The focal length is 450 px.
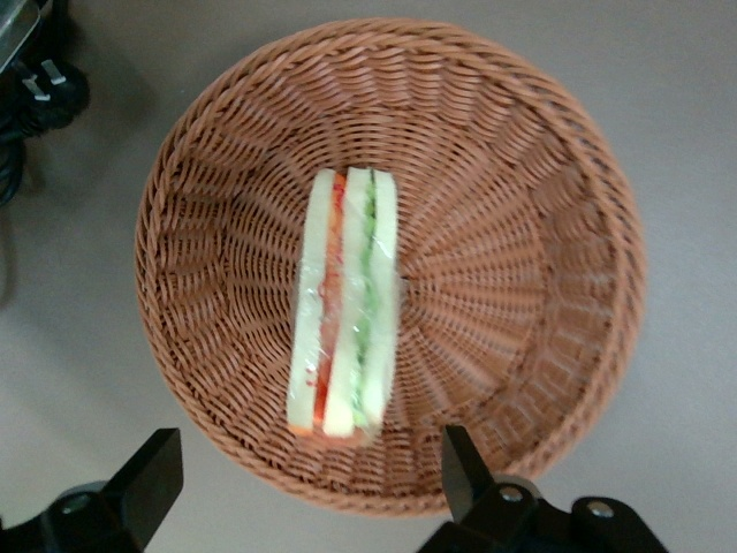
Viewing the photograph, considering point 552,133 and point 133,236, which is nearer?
point 552,133

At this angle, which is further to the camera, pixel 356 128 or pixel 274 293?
pixel 274 293

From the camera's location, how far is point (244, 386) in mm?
313

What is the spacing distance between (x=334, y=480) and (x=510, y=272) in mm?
179

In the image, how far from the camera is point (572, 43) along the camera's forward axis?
0.841 feet

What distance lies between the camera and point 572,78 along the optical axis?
260 millimetres

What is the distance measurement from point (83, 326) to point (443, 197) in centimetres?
29.2

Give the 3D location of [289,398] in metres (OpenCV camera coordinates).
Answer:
(-0.037, 0.053, 0.203)

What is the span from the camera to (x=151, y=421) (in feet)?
1.174

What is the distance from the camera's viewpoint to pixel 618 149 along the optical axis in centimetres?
26.5

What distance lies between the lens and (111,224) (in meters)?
0.323

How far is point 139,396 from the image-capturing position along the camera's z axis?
13.95 inches

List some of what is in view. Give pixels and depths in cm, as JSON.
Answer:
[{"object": "basket", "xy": [529, 229], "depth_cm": 27.4}]

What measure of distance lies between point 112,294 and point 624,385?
14.67 inches

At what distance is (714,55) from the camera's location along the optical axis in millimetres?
248

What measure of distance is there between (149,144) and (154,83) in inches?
1.57

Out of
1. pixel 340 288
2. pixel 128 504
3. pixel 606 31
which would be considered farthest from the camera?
pixel 606 31

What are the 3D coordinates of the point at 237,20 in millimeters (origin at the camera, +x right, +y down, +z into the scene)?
(-84, -165, 279)
